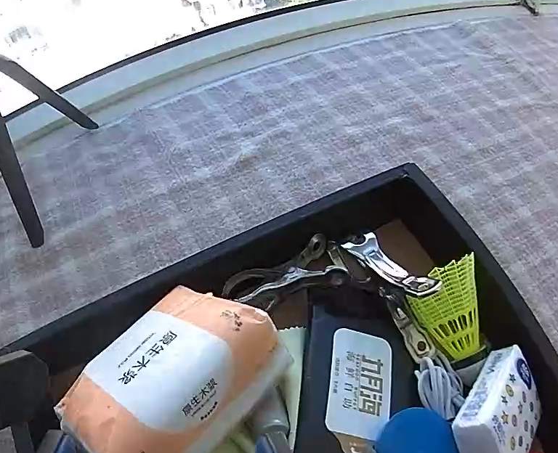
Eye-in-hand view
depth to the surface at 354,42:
0.513 m.
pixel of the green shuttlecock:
457,309
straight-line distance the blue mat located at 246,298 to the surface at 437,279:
Can't see any blue mat.
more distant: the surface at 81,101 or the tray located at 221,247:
The surface at 81,101.
